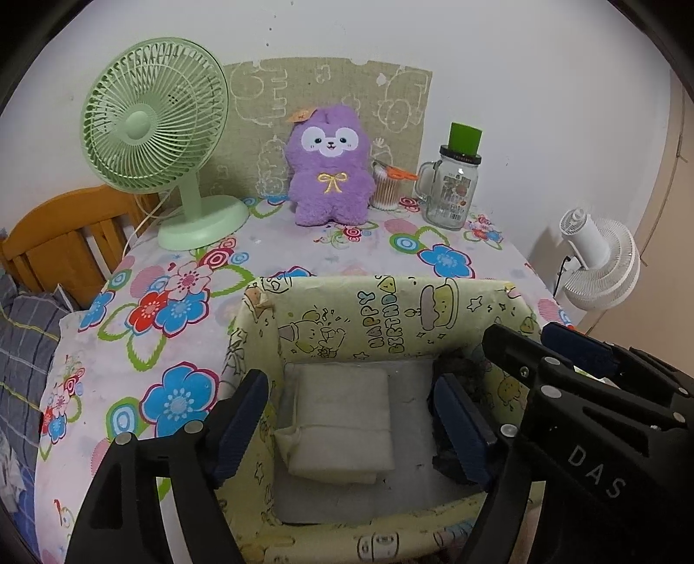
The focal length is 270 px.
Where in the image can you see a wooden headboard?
[57, 234]

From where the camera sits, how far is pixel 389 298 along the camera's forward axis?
176 millimetres

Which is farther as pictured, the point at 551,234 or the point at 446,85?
the point at 551,234

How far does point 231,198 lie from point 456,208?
396 mm

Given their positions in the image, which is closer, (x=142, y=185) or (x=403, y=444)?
(x=403, y=444)

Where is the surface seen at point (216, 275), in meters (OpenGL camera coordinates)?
(-0.172, 0.036, -0.312)

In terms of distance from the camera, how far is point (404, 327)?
0.637 ft

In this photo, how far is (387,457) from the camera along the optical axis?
149 millimetres

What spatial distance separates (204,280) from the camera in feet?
0.994

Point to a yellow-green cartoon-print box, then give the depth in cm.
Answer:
(390, 303), 17.9 cm

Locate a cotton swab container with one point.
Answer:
[385,186]

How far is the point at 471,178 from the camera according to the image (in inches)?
14.64

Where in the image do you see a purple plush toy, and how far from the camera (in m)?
[329, 169], 0.363 m

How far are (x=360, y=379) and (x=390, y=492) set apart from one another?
0.289 feet

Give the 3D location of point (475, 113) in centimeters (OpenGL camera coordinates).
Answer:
(25.9, 39.2, -40.0)

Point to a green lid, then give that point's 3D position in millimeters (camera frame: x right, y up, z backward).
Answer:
(466, 139), at (181, 255, -329)

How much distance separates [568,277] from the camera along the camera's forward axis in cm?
54.2

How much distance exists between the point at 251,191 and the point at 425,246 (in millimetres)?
358

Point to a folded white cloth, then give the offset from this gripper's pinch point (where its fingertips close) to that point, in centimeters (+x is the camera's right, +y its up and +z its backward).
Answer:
(342, 425), offset (-0.4, -4.3, -2.8)

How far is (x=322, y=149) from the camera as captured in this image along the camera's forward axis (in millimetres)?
357

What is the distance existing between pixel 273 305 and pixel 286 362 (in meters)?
0.064

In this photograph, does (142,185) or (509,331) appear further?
(142,185)

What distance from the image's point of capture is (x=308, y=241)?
377 millimetres
